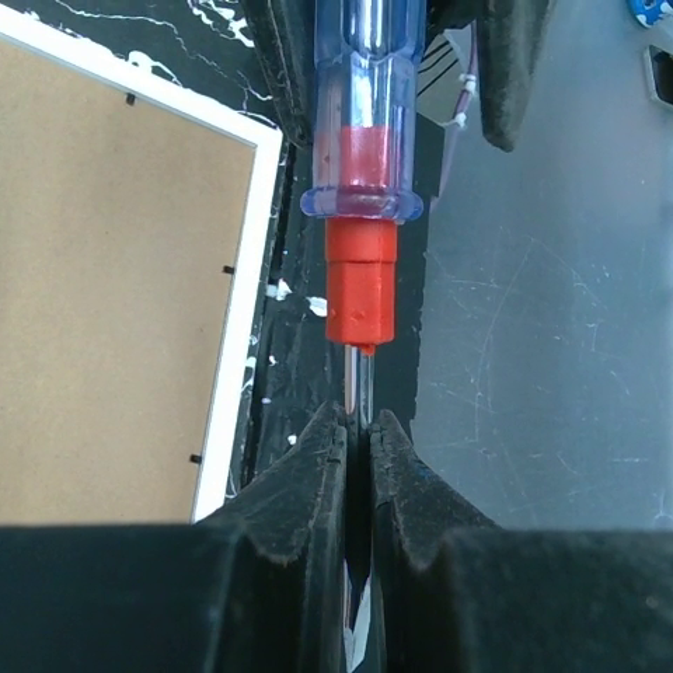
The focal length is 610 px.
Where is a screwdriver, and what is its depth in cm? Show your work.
Location: (368, 41)
Edges: (306, 213), (418, 215)
Apparent span = √((418 − 306)² + (215 − 213)²) = 112 px
Physical span ≈ 2.1 cm
Distance = focal length × physical span ÷ apparent span = 610 × 2.1 ÷ 112 = 11.4 cm
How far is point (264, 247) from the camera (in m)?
0.379
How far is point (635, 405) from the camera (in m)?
0.611
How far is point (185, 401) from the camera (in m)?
0.337
